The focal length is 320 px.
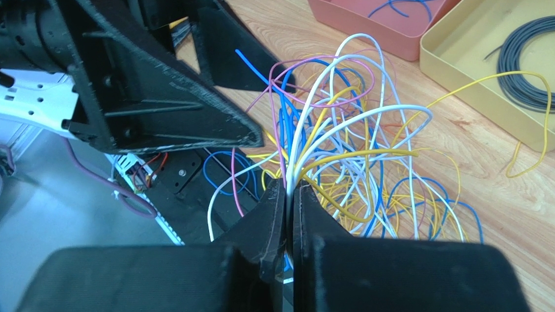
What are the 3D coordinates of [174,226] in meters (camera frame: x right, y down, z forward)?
(-0.153, 0.105, 0.477)

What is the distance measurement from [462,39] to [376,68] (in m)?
0.113

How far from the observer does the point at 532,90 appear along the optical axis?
0.345 metres

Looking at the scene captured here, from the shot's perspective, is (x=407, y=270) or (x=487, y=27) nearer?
(x=407, y=270)

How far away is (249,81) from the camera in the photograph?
0.777 feet

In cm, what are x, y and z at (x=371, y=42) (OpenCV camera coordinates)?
(13.2, -16.0, 43.9)

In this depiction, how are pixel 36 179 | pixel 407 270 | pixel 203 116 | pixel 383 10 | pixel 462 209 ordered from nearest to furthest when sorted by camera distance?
pixel 407 270
pixel 203 116
pixel 462 209
pixel 383 10
pixel 36 179

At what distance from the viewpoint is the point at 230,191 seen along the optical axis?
462mm

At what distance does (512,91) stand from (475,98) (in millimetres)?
50

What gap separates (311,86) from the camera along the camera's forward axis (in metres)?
0.459

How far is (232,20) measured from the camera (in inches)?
8.52

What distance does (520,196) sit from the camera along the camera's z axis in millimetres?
337

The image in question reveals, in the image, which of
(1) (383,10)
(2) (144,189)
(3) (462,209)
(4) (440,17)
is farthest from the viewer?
(2) (144,189)

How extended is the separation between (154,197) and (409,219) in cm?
37.3

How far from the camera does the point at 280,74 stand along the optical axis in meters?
0.226

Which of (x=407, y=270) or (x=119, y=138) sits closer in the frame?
(x=407, y=270)

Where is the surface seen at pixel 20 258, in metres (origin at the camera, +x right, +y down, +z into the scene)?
(-0.456, 0.182, 0.575)

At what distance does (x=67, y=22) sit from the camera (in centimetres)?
13.5

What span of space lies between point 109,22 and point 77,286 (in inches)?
5.25

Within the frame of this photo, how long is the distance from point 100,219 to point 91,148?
13.8cm

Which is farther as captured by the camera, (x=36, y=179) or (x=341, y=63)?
(x=36, y=179)

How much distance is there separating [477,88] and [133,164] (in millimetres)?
506

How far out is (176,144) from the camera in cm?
17.6
